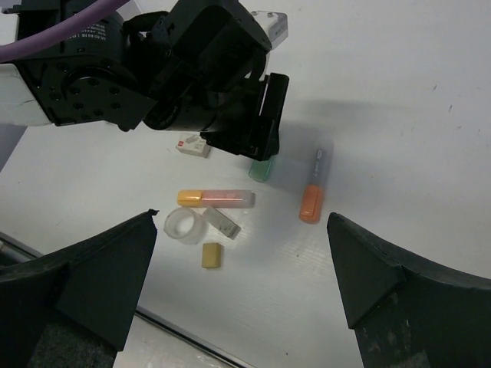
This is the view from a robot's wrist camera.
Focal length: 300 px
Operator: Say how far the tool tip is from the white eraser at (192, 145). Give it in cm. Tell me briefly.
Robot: About 35.0 cm straight-line.
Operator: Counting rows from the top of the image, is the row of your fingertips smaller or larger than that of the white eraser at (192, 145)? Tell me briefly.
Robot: The row number is larger for the fingertips.
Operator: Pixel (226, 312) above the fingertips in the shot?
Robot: No.
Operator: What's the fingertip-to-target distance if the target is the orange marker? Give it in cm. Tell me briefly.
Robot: About 24.1 cm from the orange marker.
